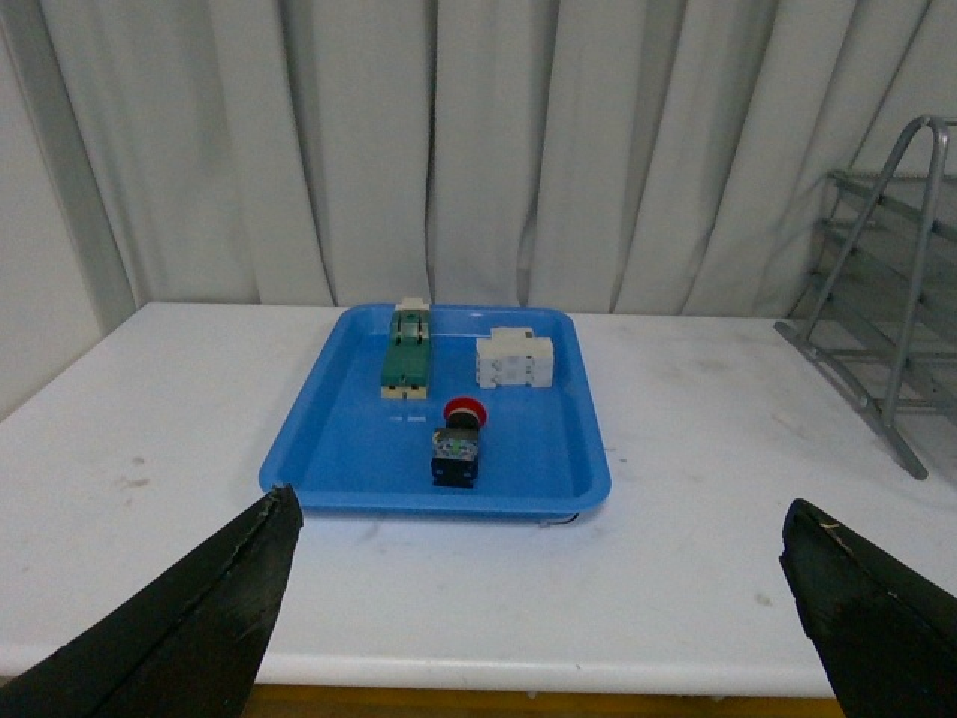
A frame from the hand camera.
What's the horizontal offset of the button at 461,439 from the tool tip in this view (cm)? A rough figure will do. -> Left: 2cm.
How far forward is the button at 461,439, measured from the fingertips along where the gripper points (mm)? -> ~308mm.
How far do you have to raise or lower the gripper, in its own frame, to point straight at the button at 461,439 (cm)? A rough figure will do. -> Down: 22cm.
